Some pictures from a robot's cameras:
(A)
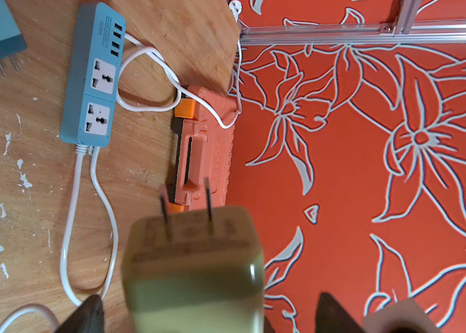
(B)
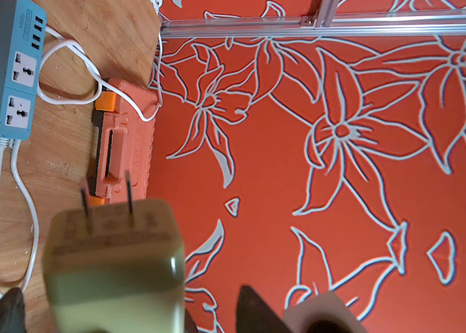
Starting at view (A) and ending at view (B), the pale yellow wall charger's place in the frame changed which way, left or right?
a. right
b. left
b
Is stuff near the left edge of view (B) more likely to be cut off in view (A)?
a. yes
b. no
b
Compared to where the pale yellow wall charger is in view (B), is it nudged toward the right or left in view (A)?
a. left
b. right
b
